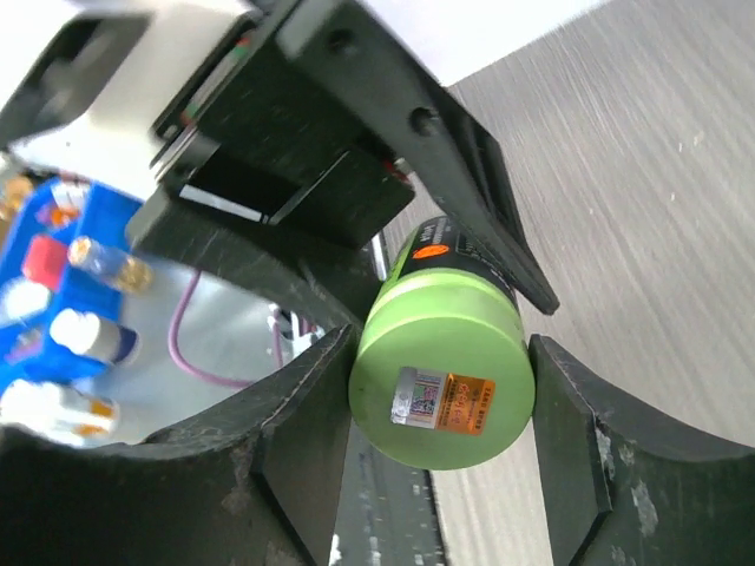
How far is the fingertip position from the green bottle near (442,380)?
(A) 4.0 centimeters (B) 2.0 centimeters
(B)
